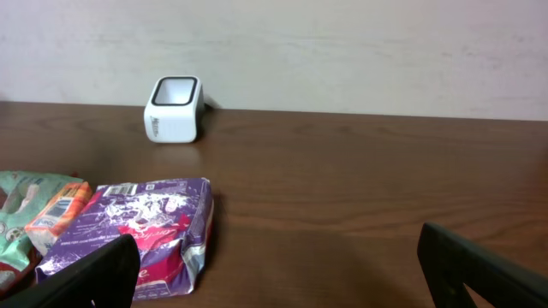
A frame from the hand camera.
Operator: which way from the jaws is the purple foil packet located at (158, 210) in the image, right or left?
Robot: left
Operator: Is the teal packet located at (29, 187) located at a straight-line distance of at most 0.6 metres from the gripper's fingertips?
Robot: yes
